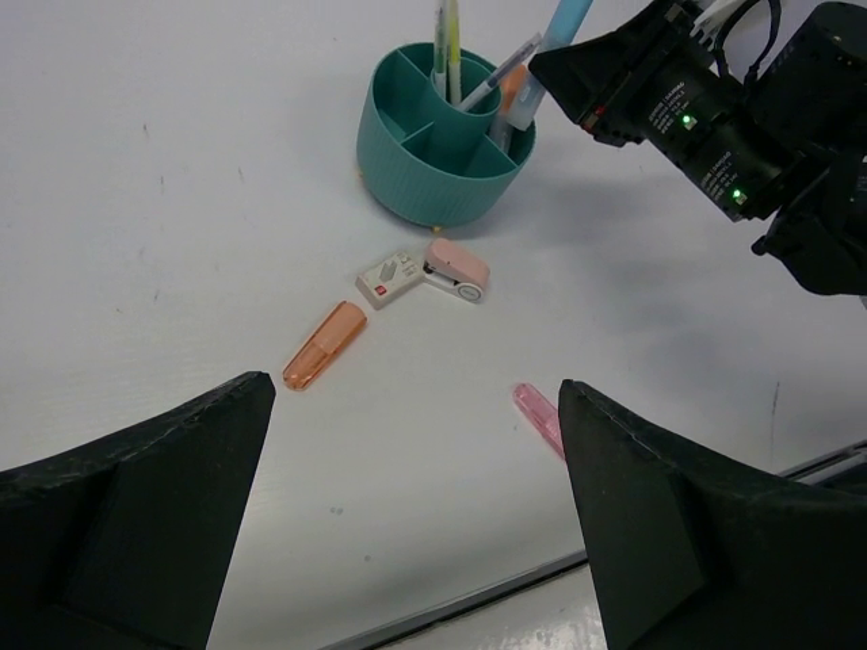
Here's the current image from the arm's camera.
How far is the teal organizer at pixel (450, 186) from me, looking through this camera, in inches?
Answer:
16.9 in.
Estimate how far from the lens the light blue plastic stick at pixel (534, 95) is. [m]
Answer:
0.450 m.
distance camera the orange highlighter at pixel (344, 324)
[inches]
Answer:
16.9 in.
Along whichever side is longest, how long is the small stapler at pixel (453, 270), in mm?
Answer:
61 mm.
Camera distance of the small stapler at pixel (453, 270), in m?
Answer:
0.459 m.
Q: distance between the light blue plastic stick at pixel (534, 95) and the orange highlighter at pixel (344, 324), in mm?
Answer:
251 mm.
